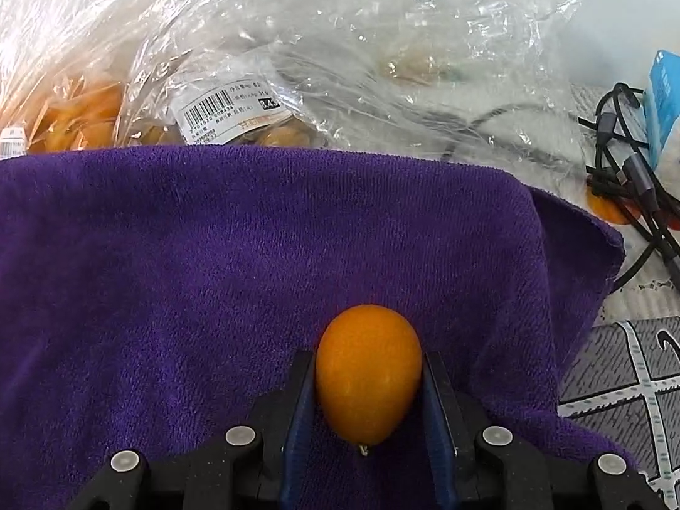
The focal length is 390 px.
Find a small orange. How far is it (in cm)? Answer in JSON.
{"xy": [369, 359], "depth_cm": 10.1}
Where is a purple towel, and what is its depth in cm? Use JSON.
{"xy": [153, 286], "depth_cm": 14.3}
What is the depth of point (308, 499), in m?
0.102
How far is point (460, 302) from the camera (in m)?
0.130
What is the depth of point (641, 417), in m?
0.111
